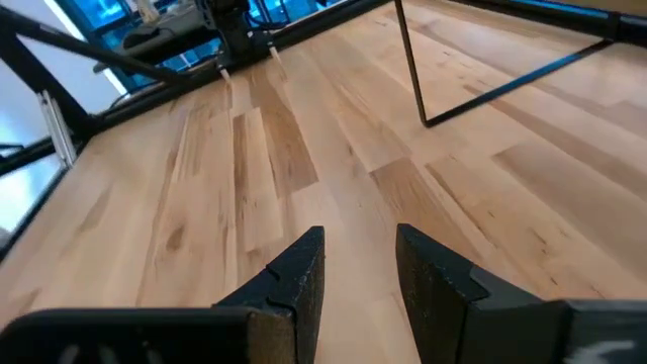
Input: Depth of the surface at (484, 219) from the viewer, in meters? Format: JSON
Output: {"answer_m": 0.223}
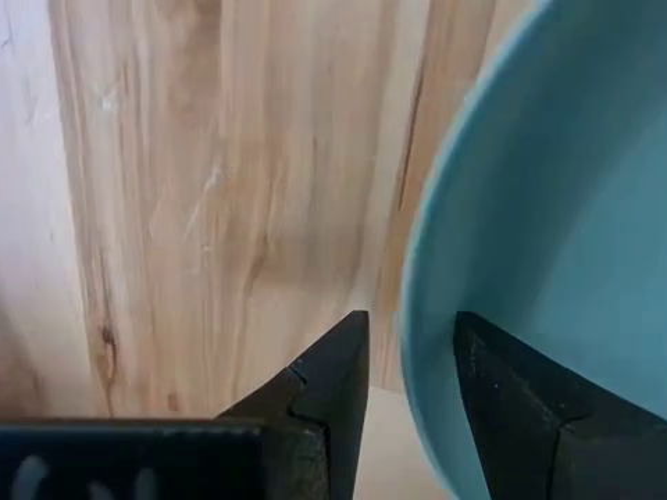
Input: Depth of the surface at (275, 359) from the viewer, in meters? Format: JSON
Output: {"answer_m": 0.134}
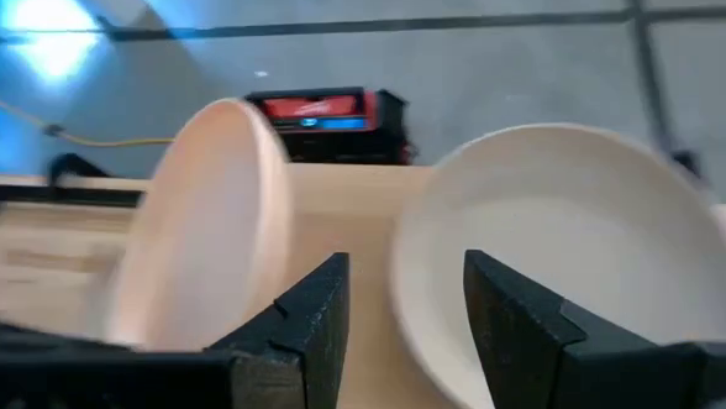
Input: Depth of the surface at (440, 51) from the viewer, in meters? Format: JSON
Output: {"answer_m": 1.763}
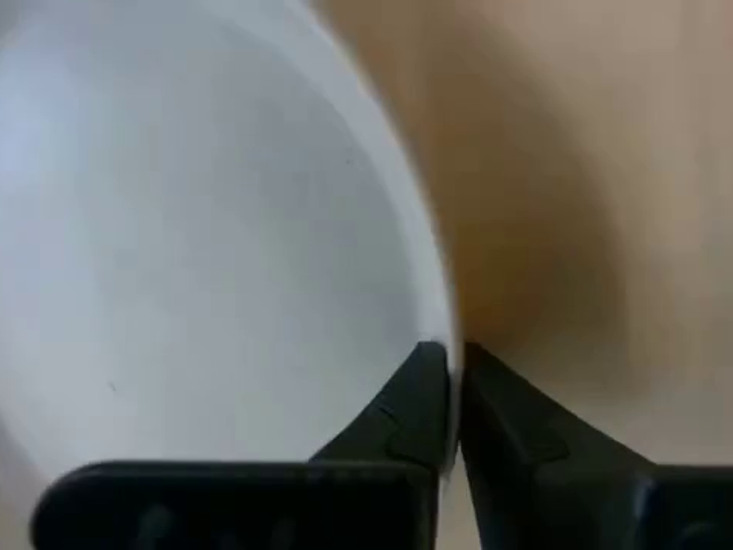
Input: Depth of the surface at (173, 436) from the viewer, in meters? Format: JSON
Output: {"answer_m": 0.151}
